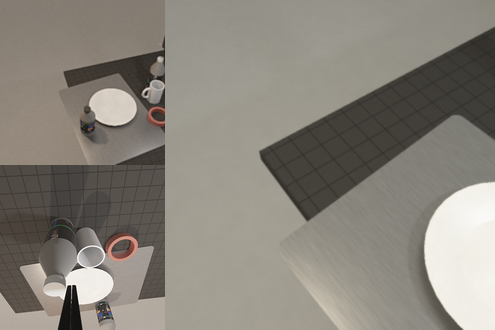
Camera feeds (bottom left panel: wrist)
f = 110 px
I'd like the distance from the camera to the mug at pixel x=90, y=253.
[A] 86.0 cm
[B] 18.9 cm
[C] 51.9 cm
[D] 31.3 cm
[D] 31.3 cm
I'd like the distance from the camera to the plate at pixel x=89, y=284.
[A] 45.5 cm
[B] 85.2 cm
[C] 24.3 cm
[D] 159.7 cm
[A] 45.5 cm
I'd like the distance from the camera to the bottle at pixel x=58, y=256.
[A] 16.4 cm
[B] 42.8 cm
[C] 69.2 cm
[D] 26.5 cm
[A] 16.4 cm
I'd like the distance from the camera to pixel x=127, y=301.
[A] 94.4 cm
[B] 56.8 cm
[B] 56.8 cm
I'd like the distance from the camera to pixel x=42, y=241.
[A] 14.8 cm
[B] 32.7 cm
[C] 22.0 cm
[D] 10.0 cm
[B] 32.7 cm
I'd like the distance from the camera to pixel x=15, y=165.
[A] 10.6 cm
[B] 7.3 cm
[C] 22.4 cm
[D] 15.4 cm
[C] 22.4 cm
